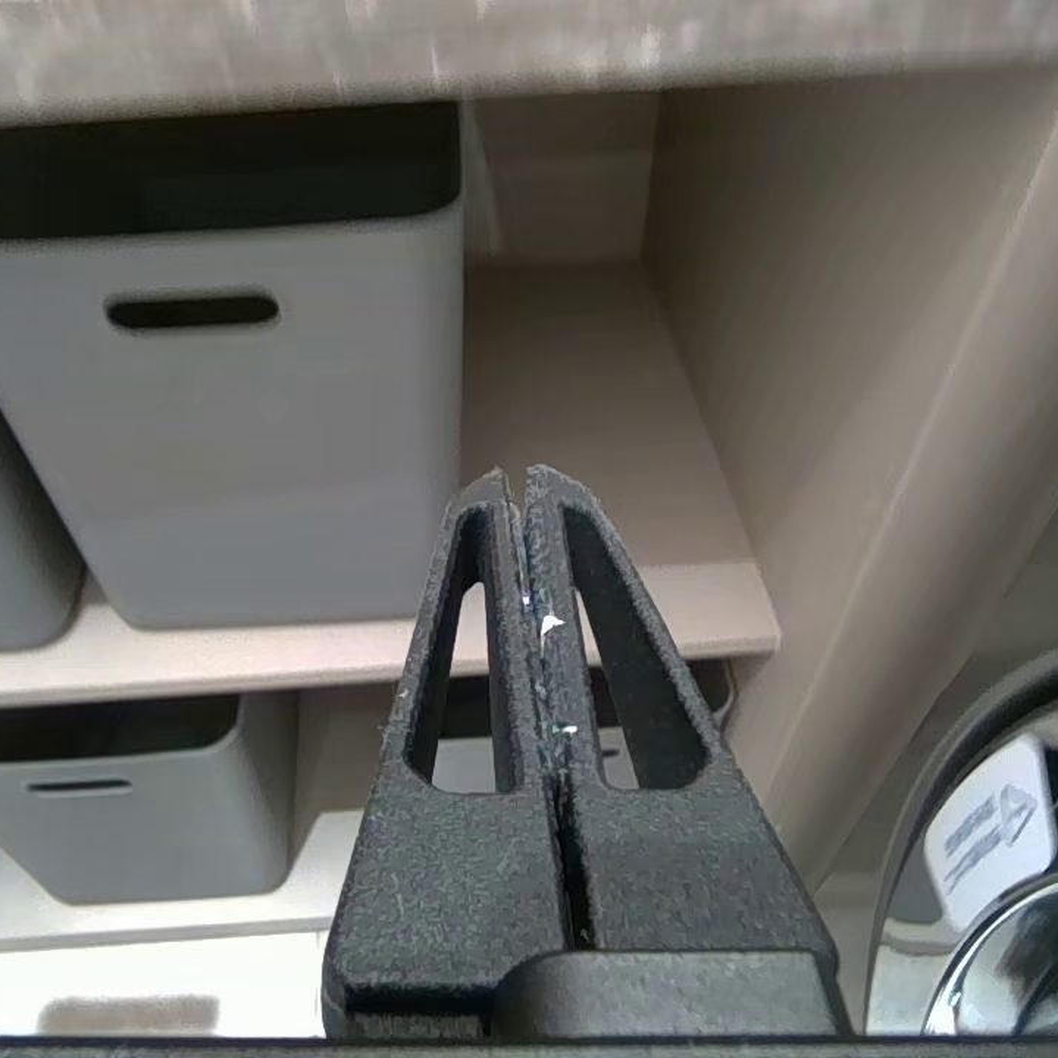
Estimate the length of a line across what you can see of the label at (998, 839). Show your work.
Actual size ~ 4.7 cm
Endpoints: (960, 787), (1027, 878)
Apparent size = sqrt((1027 - 960)**2 + (878 - 787)**2) = 113 px
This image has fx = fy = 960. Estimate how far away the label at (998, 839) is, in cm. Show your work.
Distance = focal length * actual size / apparent size = 960 * 4.7 / 113 = 39.9 cm
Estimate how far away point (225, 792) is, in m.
0.749
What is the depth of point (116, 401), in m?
0.471
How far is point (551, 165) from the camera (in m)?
0.849
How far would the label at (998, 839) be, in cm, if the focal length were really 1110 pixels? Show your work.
Distance = focal length * actual size / apparent size = 1110 * 4.7 / 113 = 46.2 cm
